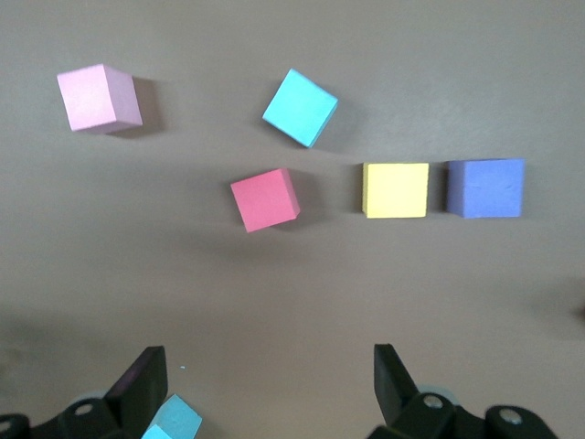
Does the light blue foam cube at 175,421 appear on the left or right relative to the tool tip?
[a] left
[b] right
[a]
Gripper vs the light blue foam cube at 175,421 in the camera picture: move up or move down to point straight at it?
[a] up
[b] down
[b]
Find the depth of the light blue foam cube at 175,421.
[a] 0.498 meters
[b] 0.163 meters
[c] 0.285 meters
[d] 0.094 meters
[a]
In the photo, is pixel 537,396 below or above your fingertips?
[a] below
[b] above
[a]
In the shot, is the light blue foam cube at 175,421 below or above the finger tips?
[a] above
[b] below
[b]
